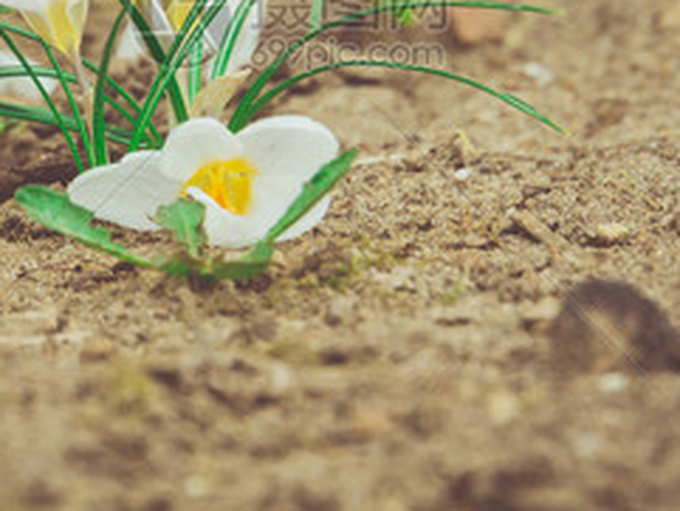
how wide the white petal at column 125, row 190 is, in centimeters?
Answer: 1.4 centimeters
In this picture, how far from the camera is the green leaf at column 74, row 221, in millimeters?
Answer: 342 millimeters
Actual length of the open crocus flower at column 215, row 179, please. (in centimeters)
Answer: 5.7 centimeters
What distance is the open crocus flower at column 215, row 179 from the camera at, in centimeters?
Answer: 34.3 centimeters
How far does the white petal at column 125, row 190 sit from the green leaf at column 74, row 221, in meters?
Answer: 0.013 meters
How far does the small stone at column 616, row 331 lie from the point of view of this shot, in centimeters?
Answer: 31.9 centimeters
